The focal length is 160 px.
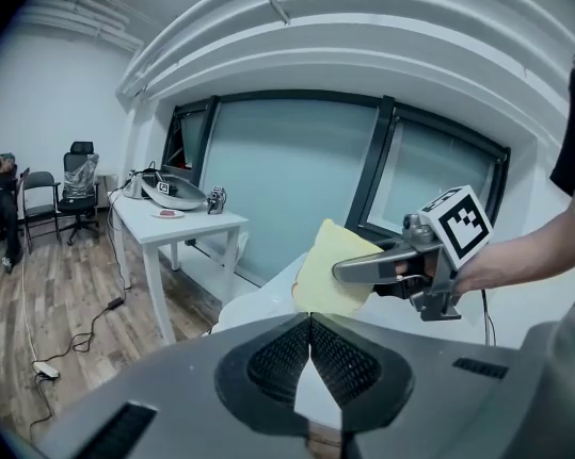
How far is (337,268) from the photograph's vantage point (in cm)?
18.9

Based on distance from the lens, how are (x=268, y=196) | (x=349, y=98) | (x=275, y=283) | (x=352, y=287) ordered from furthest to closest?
(x=268, y=196) → (x=349, y=98) → (x=275, y=283) → (x=352, y=287)

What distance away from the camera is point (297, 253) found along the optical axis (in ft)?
4.152

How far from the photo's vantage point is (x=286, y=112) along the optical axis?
1130mm

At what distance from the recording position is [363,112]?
873 mm

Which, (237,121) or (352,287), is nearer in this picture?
(352,287)

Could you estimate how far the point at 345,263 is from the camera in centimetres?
18.5

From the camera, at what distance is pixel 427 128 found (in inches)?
27.33

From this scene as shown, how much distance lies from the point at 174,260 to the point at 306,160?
1.524 meters

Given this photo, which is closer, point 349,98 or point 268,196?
point 349,98

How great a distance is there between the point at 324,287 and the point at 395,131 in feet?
3.733

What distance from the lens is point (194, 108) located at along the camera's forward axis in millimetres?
1583

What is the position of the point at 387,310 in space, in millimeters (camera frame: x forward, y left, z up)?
(426, -318, -266)

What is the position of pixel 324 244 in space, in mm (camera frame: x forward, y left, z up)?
(206, -49, -20)

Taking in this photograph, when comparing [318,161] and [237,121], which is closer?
[318,161]

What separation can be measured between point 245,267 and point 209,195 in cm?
85.3

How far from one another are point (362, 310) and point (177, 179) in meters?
1.269

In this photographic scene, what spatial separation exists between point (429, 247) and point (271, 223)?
4.066ft

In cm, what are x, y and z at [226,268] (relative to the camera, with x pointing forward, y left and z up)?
(108.3, 42.4, -27.1)

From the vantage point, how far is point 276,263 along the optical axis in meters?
1.381

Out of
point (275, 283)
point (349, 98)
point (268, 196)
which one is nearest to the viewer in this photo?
point (275, 283)

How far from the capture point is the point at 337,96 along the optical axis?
0.904 meters

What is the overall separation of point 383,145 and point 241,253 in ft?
4.654
